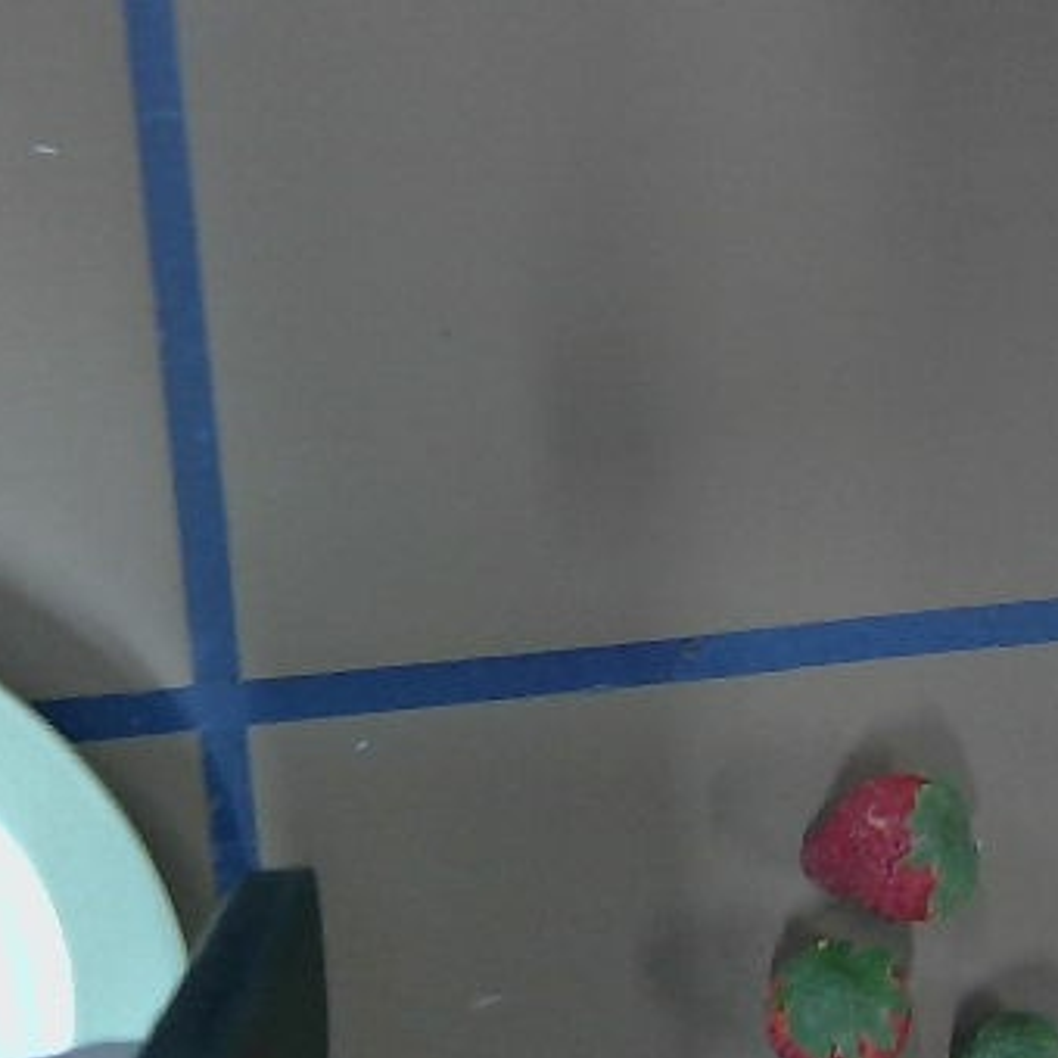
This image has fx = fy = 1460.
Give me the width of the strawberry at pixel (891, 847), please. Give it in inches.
Probably around 1.4 in.
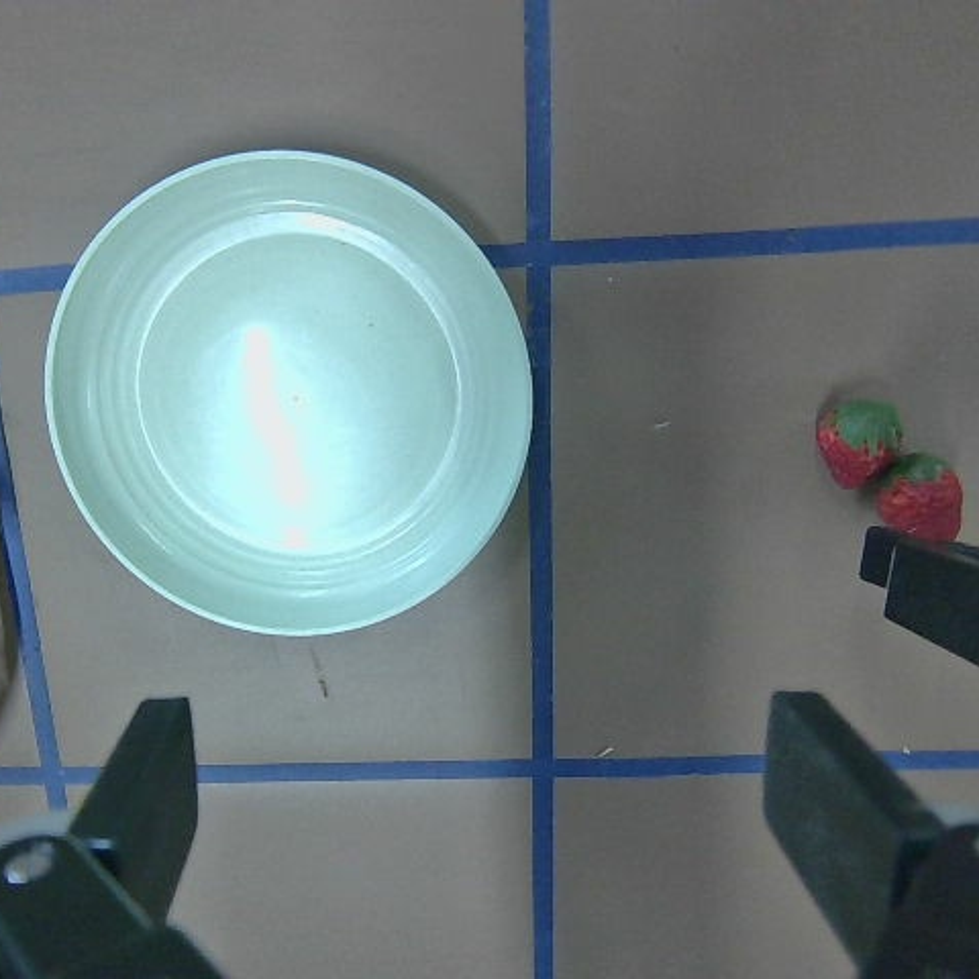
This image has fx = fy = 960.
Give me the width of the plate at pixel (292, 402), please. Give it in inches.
Probably around 7.6 in.
